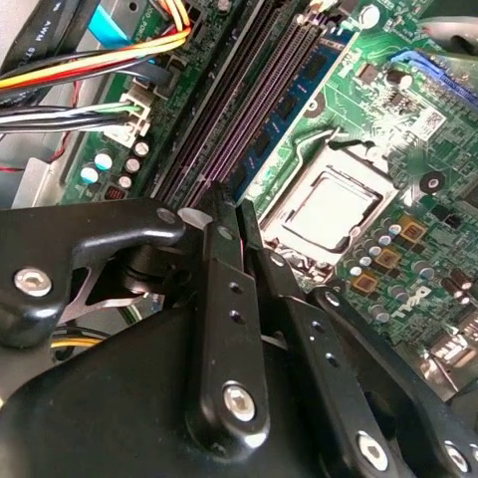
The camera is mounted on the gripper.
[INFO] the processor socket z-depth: 19 cm.
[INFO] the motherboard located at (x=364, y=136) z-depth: 18 cm.
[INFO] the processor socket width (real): 6 cm.
